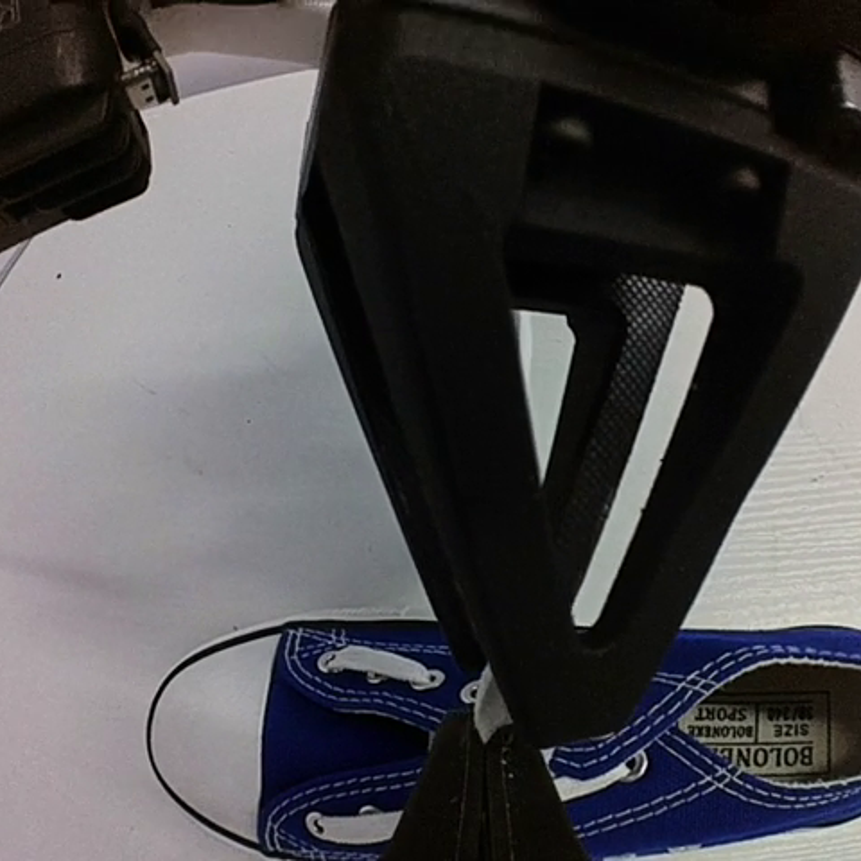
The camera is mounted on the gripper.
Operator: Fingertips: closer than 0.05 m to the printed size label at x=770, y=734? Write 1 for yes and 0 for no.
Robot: 0
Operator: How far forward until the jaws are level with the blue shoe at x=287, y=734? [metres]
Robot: 0.036 m
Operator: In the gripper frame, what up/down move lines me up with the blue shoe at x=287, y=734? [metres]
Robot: down: 0.059 m
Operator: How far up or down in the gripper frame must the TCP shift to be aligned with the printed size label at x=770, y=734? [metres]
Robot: down: 0.067 m
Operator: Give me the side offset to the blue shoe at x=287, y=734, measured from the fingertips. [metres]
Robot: left: 0.058 m
